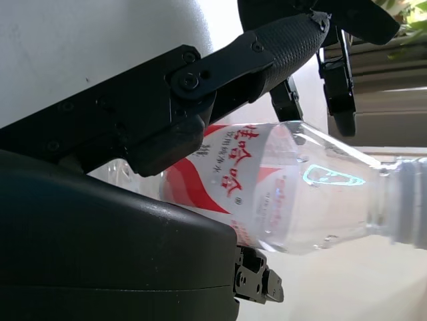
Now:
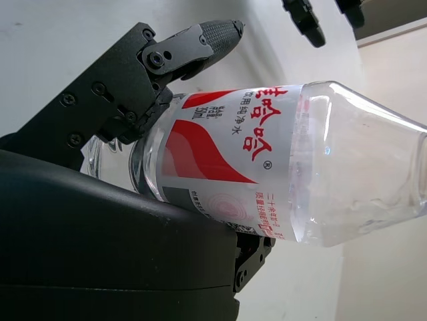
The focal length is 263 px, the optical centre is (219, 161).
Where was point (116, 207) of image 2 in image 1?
on the gripper
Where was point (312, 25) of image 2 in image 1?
[294, 114]
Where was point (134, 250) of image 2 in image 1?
on the gripper
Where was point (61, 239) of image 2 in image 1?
on the gripper
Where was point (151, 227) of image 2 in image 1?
on the gripper
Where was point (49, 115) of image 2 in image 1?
on the gripper
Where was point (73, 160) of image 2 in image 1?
on the gripper
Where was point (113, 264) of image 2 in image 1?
on the gripper
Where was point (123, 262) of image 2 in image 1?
on the gripper
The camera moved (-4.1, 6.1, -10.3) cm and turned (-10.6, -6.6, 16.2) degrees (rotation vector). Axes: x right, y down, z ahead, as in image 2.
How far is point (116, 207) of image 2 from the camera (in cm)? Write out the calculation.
Same point in image 1: it moves with the camera, so can't triangulate
Depth by eye ≈ 6.0 cm
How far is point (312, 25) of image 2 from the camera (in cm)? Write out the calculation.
Same point in image 1: (294, 114)
Lens distortion: small
Without the rotation = (294, 114) rotated by (10.6, 6.6, -16.2) degrees = (308, 33)
Shift in y = 33 − 25 = 8 px, too small to triangulate
Depth by eye ≈ 35.3 cm
